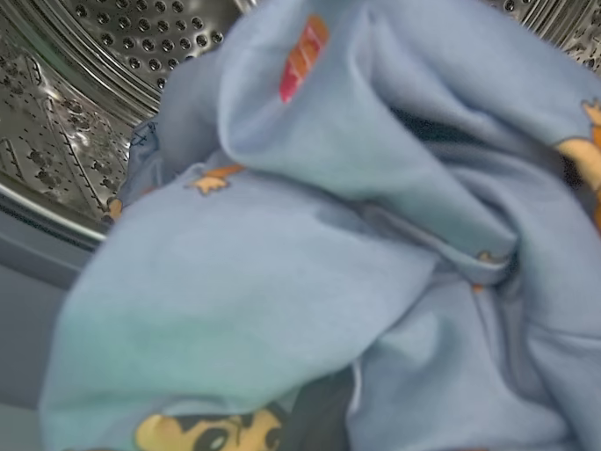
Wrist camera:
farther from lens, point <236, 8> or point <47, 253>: point <236, 8>
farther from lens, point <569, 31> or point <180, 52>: point <180, 52>
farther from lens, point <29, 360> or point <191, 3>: point <191, 3>
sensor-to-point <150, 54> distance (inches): 17
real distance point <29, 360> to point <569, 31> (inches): 17
